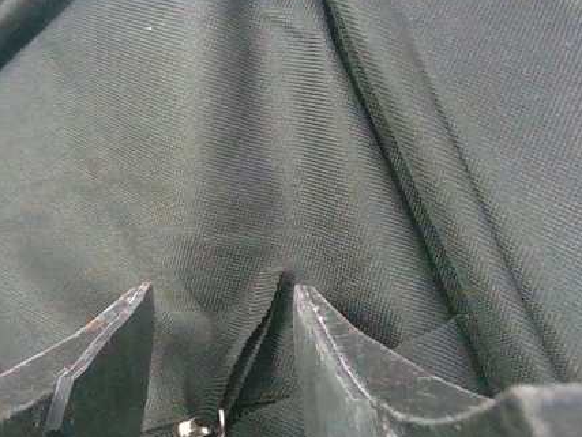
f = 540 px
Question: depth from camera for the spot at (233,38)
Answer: approx. 16.2 cm

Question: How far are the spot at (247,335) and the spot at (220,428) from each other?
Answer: approx. 3.0 cm

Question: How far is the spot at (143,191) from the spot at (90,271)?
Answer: approx. 3.5 cm

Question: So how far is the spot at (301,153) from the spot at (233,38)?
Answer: approx. 4.2 cm

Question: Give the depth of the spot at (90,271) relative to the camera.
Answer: approx. 17.8 cm

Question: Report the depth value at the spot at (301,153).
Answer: approx. 15.5 cm

